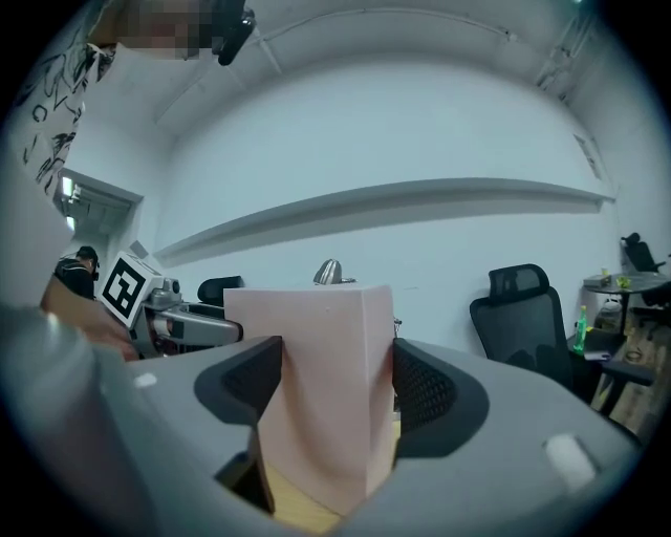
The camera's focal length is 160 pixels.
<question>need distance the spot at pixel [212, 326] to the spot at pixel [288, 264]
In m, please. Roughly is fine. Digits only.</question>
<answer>0.78</answer>
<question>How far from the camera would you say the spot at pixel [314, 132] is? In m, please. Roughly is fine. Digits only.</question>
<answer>0.77</answer>
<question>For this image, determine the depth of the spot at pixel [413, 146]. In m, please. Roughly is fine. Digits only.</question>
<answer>0.65</answer>
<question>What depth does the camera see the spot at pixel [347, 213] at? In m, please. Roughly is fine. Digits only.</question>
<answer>0.84</answer>
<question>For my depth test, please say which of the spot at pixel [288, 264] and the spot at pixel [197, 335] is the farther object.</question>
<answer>spot at pixel [288, 264]</answer>
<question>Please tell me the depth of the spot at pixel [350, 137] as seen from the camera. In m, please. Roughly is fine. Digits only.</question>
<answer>0.72</answer>
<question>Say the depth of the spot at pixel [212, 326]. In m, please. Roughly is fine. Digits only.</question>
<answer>0.13</answer>
